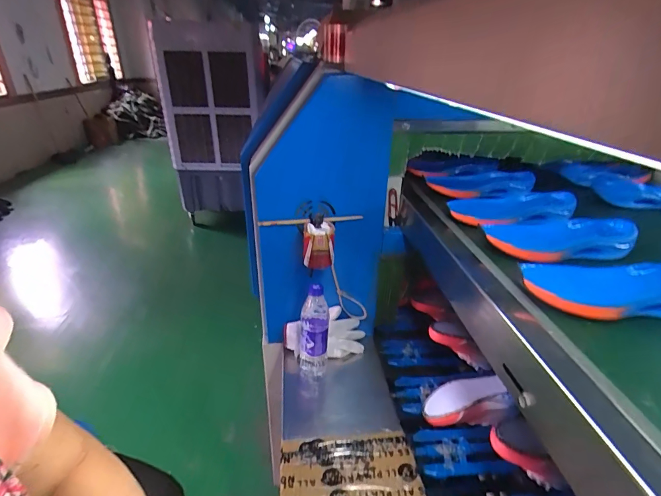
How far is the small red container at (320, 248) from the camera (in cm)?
79.6
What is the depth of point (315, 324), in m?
0.793
